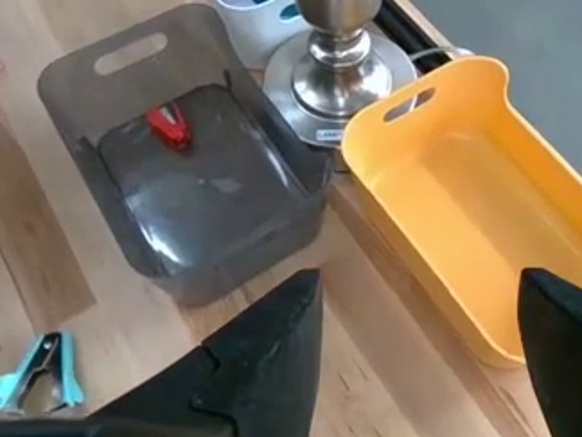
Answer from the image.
Q: Give the depth of the grey bin at [187, 175] relative to the camera. Give it in metres.
A: The camera is 0.478 m from the grey bin at [187, 175].
Q: Which is closer to where the photo was taken from, the surface at [496, 349] or the surface at [487, 38]?
A: The surface at [496, 349] is closer.
Q: What's the range from the camera to the surface at [270, 110], in metres?
A: It's 0.445 m away.
Q: Which of these two is further from the camera: the surface at [15, 369], the surface at [437, 38]?
A: It would be the surface at [437, 38].
Q: Is the surface at [302, 416] less than 0.2 m out from the lens?
A: Yes
